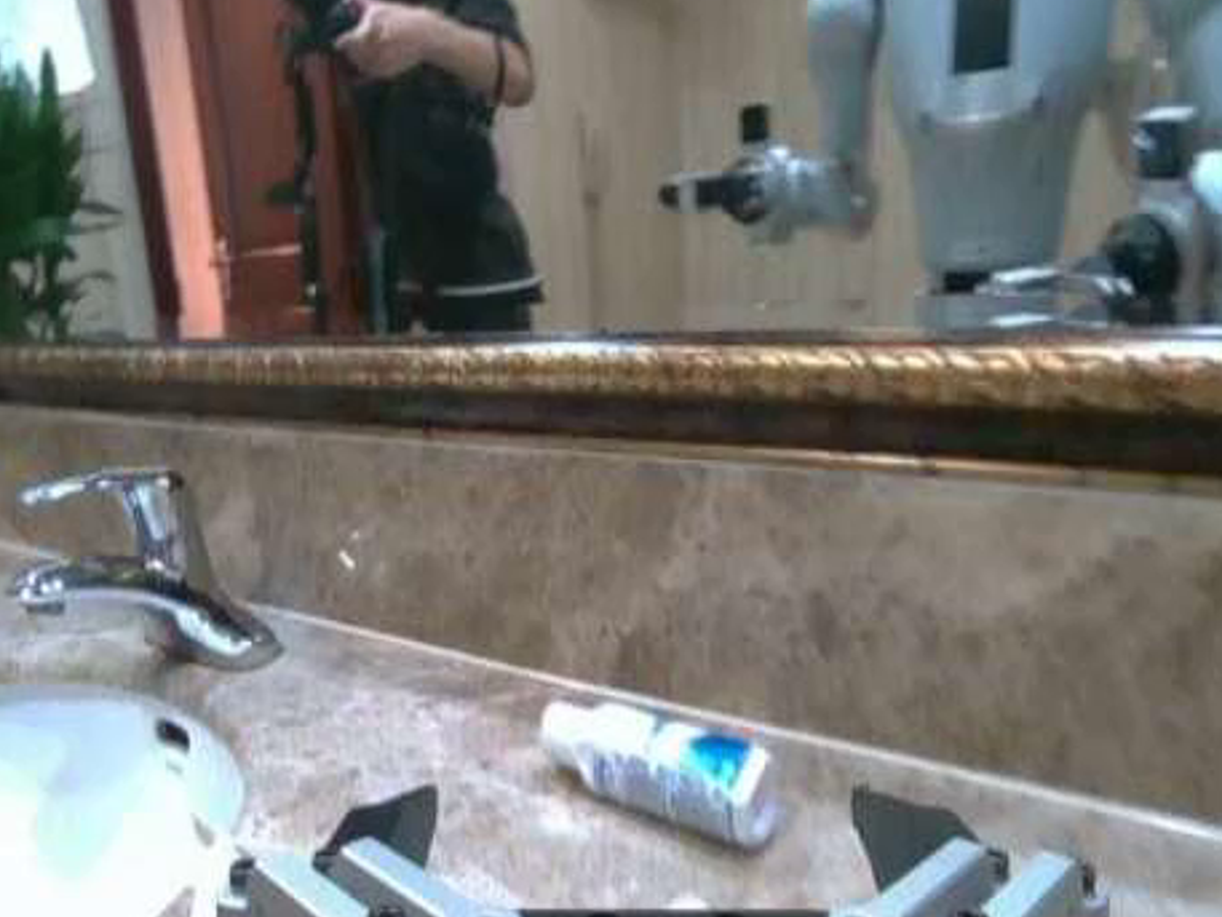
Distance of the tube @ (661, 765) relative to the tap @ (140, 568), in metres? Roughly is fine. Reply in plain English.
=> approx 0.44 m
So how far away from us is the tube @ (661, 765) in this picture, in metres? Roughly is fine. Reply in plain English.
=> Somewhere near 0.45 m.
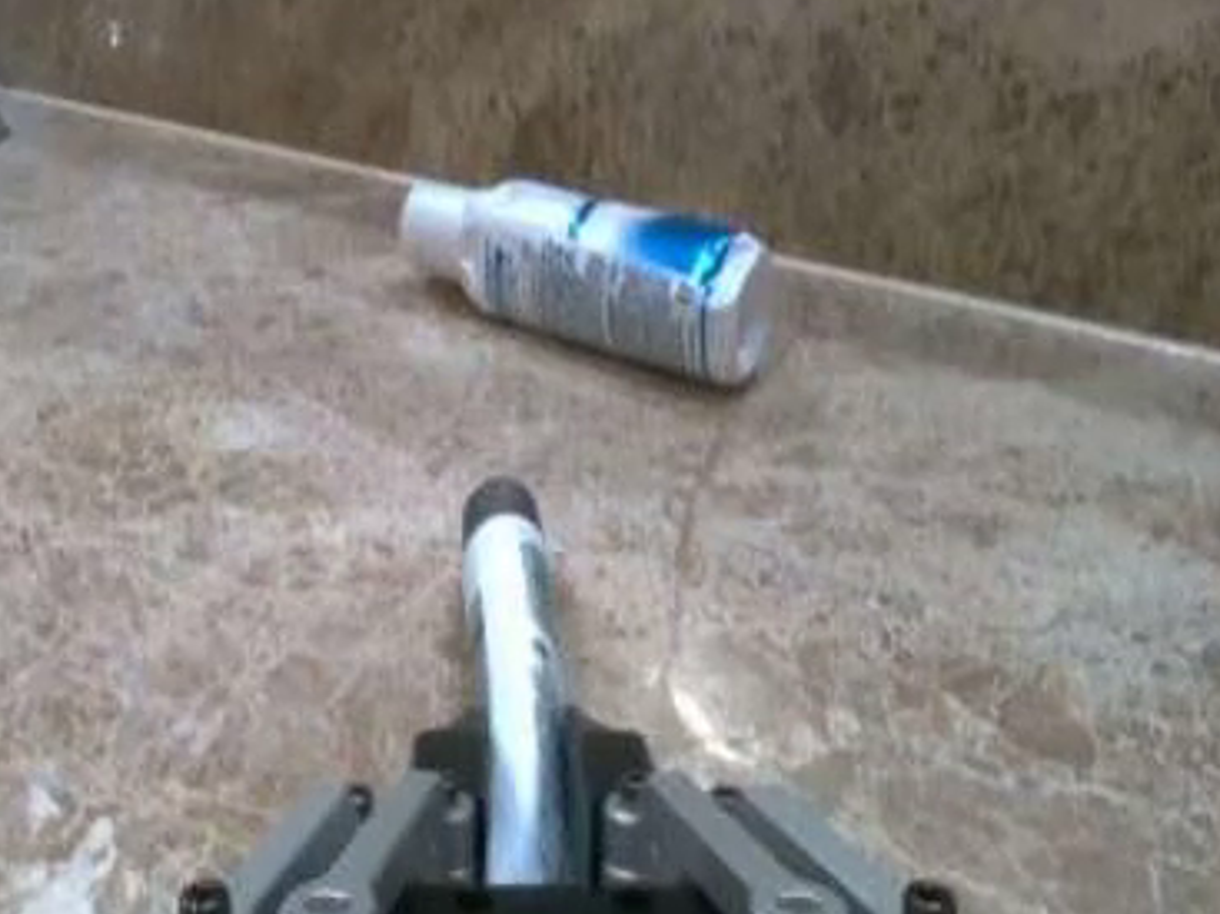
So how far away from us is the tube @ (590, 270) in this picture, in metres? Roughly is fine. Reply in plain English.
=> Somewhere near 0.37 m.
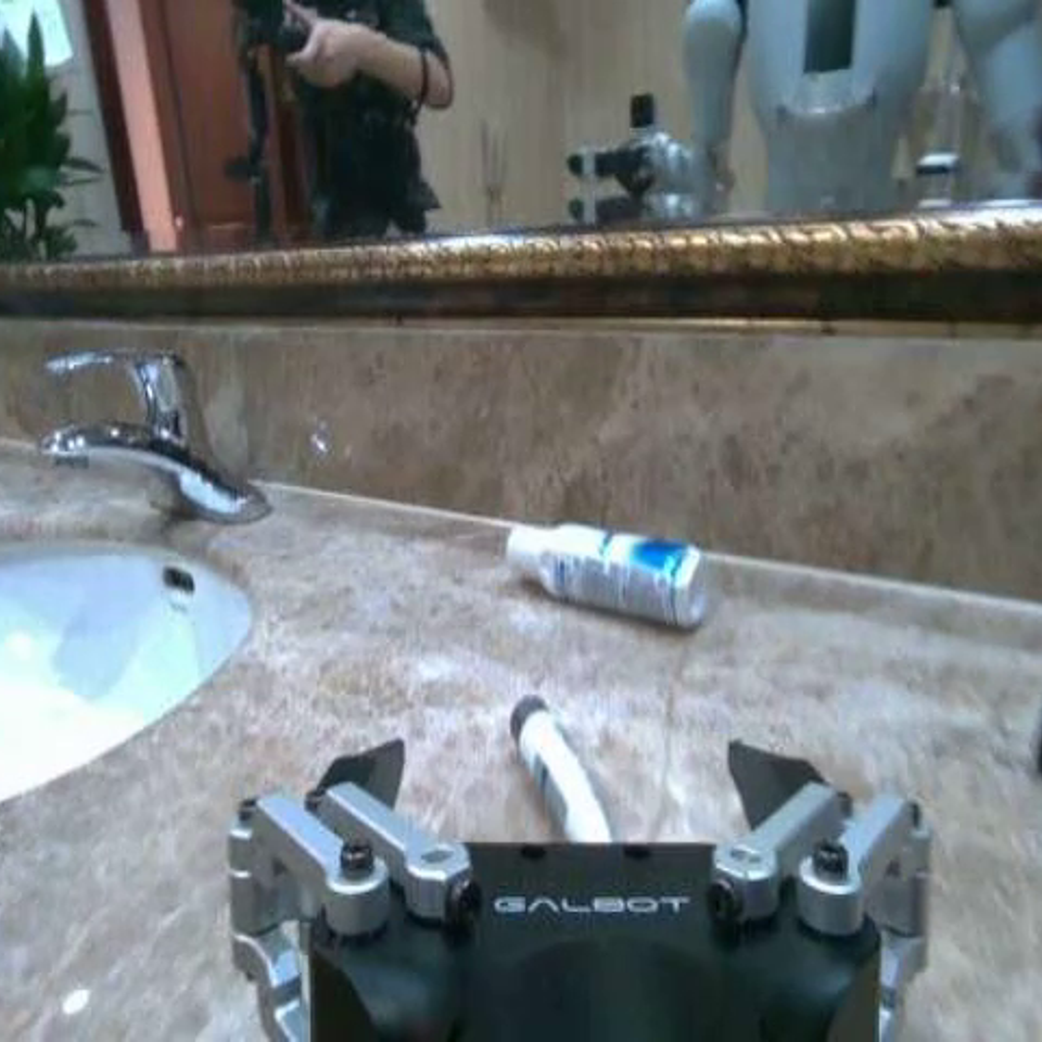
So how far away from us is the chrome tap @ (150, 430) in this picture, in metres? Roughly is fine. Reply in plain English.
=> Somewhere near 0.64 m.
